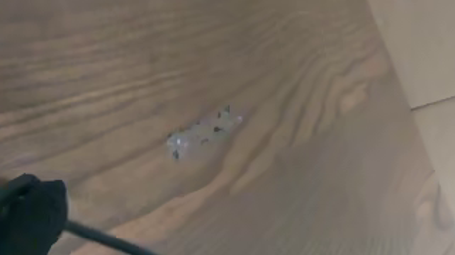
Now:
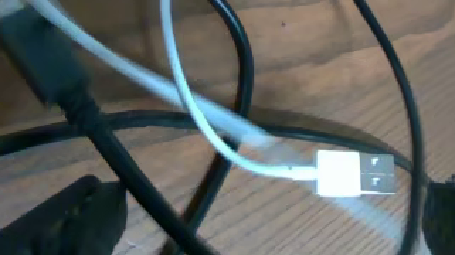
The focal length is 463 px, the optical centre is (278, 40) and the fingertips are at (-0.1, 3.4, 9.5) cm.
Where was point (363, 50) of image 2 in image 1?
[118, 227]
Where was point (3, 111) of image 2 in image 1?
out of view
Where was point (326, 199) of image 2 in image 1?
out of view
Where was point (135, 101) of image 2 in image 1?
out of view
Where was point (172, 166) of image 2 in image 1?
out of view
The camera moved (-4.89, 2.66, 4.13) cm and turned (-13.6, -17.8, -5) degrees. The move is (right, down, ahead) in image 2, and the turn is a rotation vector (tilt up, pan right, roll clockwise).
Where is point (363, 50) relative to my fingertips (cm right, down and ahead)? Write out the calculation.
Match in image 1: (118, 227)
Lens distortion: small
Without the rotation = (118, 227) rotated by (13.6, 17.8, 5) degrees = (264, 94)
Parallax in x = 264 − 363 = -99 px
Pixels from centre = 264 − 278 = -14 px
Depth = (focal length × move right − pixels from centre × move ahead) ÷ parallax = (463 × (-4.89) − (-14) × 4.13) ÷ (-99) = (-2264.07 − (-57.82)) ÷ (-99) = -2206.25 ÷ (-99) = 22.3 cm
Right of the camera = (x − centre x) × depth ÷ focal length = (363 − 278) × 22.3 ÷ 463 = 4.1 cm
Down from the camera = (y − centre y) × depth ÷ focal length = (50 − 40) × 22.3 ÷ 463 = 0.5 cm
Offset = (right, down, depth) − fingertips = (4.1, 0.5, 22.3) − (-0.1, 3.4, 9.5) = (4.2, -2.9, 12.8) cm
Would closing now pinch that exact spot? no
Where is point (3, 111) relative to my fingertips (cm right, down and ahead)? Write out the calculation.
Match in image 1: out of view, so can't triangulate
Depth by eye ≈ 11.8 cm
Right of the camera = (x − centre x) × depth ÷ focal length = (3 − 278) × 11.8 ÷ 463 = -7.0 cm
Down from the camera = (y − centre y) × depth ÷ focal length = (111 − 40) × 11.8 ÷ 463 = 1.8 cm
Offset = (right, down, depth) − fingertips = (-7.0, 1.8, 11.8) − (-0.1, 3.4, 9.5) = (-6.9, -1.6, 2.3) cm
Would closing now pinch that exact spot? no
